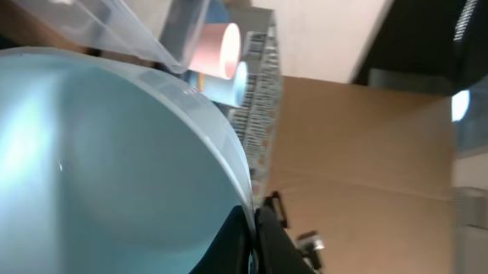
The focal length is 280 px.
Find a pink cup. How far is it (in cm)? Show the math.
Pixel: (217, 53)
Edges: (210, 75), (227, 24)
Size in pixels = sqrt((227 - 210)**2 + (75 - 24)**2) = 54 px
True size ~ 7.0 cm
Distance from the camera = focal length * true size / size in pixels = 280 * 7.0 / 54 = 36.3 cm
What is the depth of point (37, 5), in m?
0.179
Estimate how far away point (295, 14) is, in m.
0.798
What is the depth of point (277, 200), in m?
0.552
